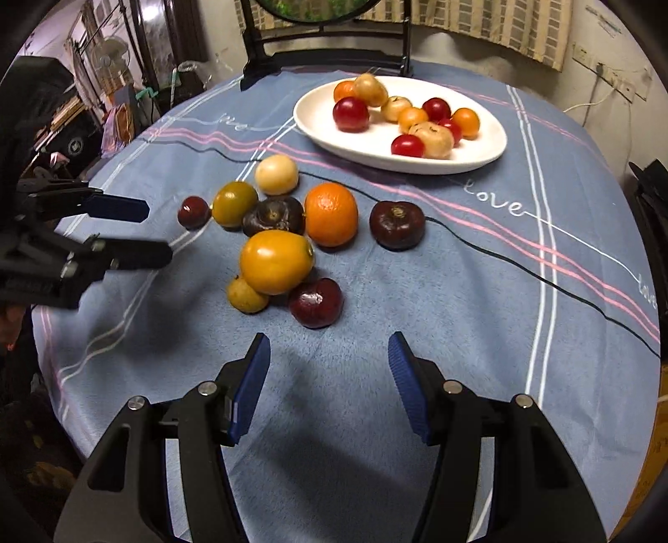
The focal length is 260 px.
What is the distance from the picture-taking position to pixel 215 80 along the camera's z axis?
86.8cm

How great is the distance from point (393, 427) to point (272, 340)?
0.294 ft

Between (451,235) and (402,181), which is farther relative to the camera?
(402,181)

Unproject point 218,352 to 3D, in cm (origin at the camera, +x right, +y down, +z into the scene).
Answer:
(-7.4, 5.2, 15.2)

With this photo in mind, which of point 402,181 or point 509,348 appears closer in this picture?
point 509,348

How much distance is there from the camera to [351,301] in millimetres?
164

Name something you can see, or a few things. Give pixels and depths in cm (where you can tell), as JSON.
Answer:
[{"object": "dark purple fruit", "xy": [274, 216], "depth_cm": 18.6}, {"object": "red plum", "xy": [316, 302], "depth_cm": 14.7}, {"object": "black stand", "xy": [326, 54], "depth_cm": 38.6}, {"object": "white plate", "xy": [376, 150]}, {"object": "big yellow fruit", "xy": [276, 262], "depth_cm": 13.3}]

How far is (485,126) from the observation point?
0.787ft

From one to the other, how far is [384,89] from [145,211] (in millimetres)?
272

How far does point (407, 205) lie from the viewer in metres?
0.180

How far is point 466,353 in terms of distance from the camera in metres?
0.135

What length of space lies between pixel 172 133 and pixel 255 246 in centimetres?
38.8

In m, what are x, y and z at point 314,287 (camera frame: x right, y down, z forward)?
(-0.010, 0.009, 0.150)

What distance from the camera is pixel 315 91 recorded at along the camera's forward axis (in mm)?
288

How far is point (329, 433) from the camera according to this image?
0.123 m

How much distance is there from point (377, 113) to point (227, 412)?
1.135 feet

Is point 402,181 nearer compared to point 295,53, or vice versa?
point 402,181

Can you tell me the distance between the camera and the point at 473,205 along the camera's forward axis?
0.196 m
